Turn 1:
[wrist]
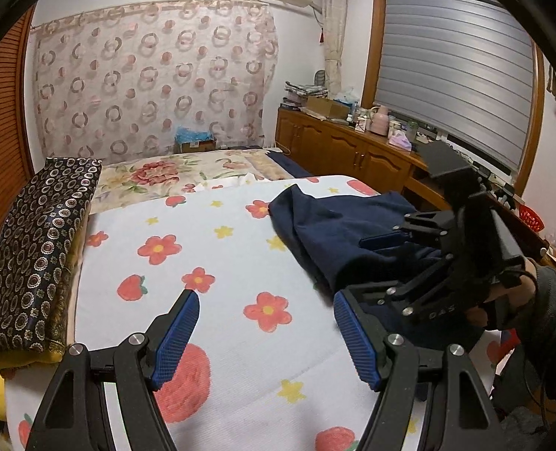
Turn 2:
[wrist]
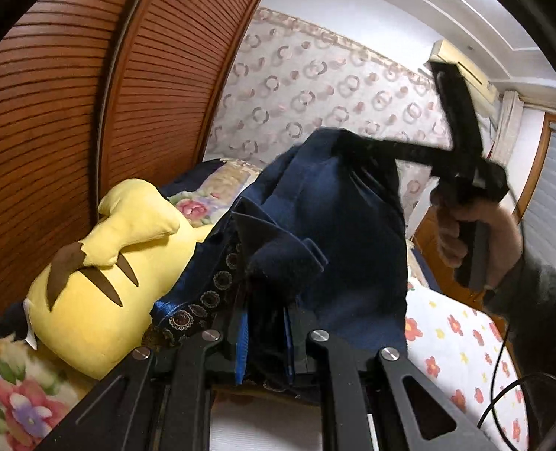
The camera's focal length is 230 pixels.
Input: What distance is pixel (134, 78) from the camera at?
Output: 16.5 inches
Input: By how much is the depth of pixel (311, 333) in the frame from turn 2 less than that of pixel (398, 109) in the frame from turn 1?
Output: 56.0 inches
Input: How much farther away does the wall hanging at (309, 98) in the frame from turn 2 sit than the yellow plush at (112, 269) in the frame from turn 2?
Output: 58.3 inches
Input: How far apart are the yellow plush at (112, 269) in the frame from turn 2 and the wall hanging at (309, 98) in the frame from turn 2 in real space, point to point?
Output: 75.8 inches
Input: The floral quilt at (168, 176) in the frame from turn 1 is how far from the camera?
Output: 39.4 inches
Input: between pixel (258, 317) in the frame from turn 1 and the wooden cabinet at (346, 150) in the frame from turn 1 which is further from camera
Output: the wooden cabinet at (346, 150) in the frame from turn 1
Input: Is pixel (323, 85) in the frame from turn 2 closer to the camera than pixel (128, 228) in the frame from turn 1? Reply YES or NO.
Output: NO
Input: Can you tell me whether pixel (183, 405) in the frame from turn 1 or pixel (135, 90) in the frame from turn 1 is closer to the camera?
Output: pixel (183, 405) in the frame from turn 1
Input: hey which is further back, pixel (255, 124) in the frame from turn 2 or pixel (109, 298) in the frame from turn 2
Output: pixel (255, 124) in the frame from turn 2
